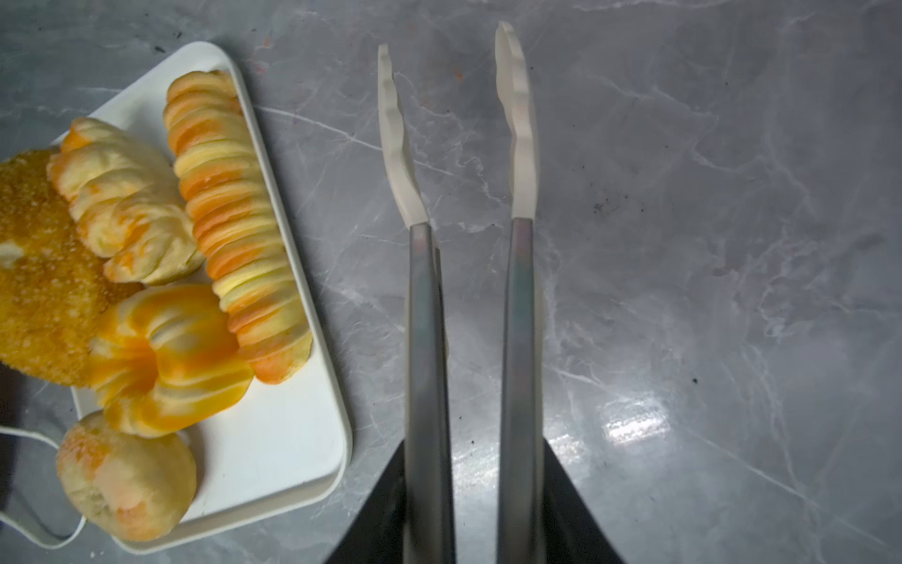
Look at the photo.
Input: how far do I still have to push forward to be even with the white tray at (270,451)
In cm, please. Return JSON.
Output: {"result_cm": 8.5}
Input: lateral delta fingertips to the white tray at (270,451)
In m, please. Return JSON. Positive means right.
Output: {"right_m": -0.140}
